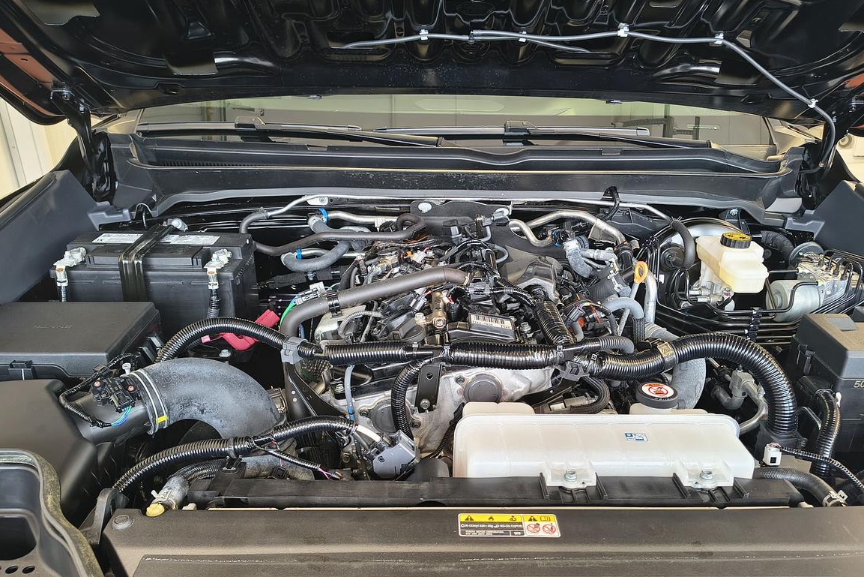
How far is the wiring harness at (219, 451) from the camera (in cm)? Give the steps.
Edge pixels: (113, 485), (355, 422)
True size ≈ 32.0 cm
Size in the image = √((355 - 113)² + (485 - 422)²) = 250 px
Focal length ≈ 660 px
Distance from the camera = focal length × true size / size in the image = 660 × 32.0 / 250 = 84.5 cm
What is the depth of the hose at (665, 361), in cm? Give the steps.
Edge pixels: (587, 358), (797, 434)
True size ≈ 32.0 cm
Size in the image = √((797 - 587)² + (434 - 358)²) = 223 px
Distance from the camera = focal length × true size / size in the image = 660 × 32.0 / 223 = 94.7 cm
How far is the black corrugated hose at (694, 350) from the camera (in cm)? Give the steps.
Edge pixels: (585, 360), (796, 436)
True size ≈ 32.1 cm
Size in the image = √((796 - 585)² + (436 - 360)²) = 224 px
Distance from the camera = focal length × true size / size in the image = 660 × 32.1 / 224 = 94.6 cm
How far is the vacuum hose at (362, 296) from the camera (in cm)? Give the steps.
Edge pixels: (279, 330), (466, 272)
True size ≈ 31.2 cm
Size in the image = √((466 - 279)² + (330 - 272)²) = 196 px
Distance from the camera = focal length × true size / size in the image = 660 × 31.2 / 196 = 105.1 cm
